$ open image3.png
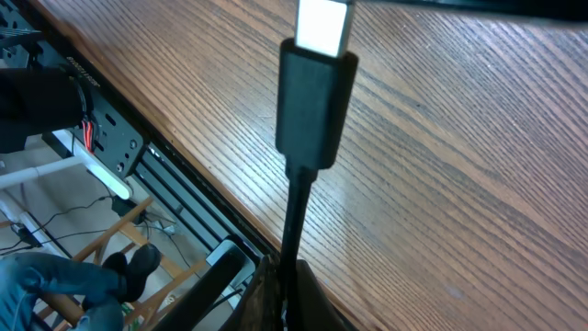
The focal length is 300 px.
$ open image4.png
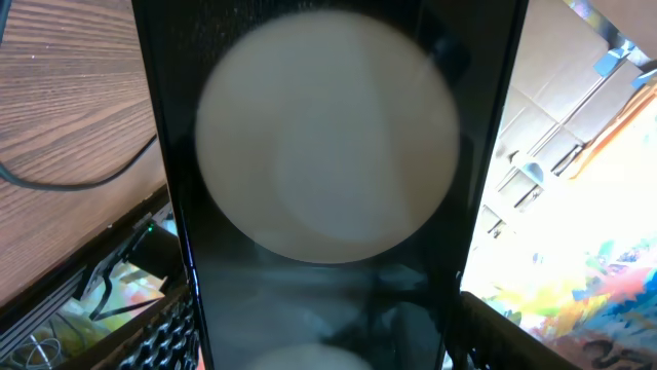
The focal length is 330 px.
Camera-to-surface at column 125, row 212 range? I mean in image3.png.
1.834 m
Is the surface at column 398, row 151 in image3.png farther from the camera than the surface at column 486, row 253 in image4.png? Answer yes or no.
no
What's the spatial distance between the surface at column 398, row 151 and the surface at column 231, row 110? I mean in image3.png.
0.157 m
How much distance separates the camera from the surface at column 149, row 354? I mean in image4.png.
0.067 m
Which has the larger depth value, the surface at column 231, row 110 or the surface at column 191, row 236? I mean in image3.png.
the surface at column 191, row 236
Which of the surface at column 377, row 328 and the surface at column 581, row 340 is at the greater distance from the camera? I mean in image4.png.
the surface at column 581, row 340
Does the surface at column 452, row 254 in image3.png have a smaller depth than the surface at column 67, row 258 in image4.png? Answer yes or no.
yes
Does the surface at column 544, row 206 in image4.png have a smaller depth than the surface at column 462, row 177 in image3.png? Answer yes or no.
no
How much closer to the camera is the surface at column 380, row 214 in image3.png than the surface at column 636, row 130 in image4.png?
0.663 m
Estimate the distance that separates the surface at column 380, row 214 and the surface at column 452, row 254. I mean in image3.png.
0.068 m
